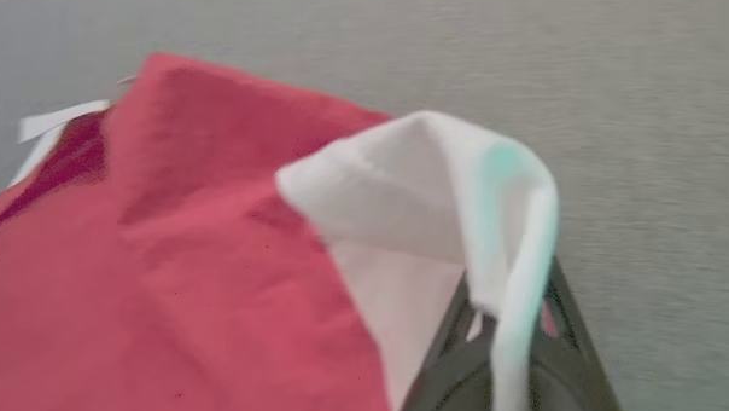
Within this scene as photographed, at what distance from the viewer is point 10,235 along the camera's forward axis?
0.235 metres

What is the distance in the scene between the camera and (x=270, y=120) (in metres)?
0.212

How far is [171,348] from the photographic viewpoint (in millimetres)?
183

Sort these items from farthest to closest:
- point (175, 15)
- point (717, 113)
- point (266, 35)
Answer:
point (175, 15)
point (266, 35)
point (717, 113)

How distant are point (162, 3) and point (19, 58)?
3.71 inches

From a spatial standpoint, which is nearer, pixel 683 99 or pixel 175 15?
pixel 683 99

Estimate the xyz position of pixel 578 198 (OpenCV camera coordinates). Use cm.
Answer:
(7.6, -0.2, 20.4)

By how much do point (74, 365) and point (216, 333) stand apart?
0.048 m

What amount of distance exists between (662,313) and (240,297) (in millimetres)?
125

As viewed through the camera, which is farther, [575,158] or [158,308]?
[575,158]

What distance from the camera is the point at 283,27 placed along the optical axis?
35.7 centimetres

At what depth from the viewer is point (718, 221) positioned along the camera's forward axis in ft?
0.588

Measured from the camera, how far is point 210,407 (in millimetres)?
164

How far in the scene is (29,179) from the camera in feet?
0.838

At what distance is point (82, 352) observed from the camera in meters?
0.194

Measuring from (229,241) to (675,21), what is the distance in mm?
217

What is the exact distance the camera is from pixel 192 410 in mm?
165

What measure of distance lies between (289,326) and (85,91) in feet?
0.854

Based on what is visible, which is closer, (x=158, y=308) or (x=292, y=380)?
(x=292, y=380)

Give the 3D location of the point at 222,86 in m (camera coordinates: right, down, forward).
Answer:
(-0.045, -0.039, 0.214)

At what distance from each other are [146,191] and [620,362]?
158 millimetres

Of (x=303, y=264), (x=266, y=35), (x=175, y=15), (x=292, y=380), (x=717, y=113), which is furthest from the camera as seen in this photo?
(x=175, y=15)

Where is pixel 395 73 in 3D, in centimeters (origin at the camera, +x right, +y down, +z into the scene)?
(1.5, -6.3, 29.0)
